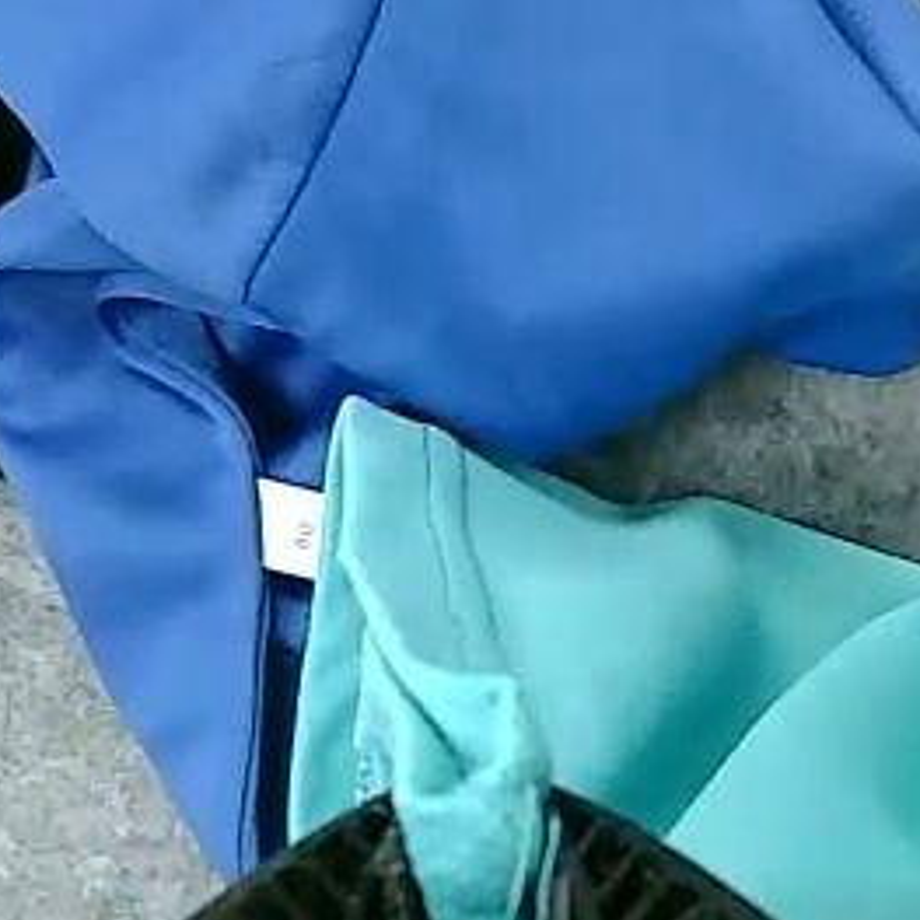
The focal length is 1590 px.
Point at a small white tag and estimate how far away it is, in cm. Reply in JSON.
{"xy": [292, 515], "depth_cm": 24.0}
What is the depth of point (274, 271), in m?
0.224
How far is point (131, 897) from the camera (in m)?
0.258
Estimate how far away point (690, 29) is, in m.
0.204
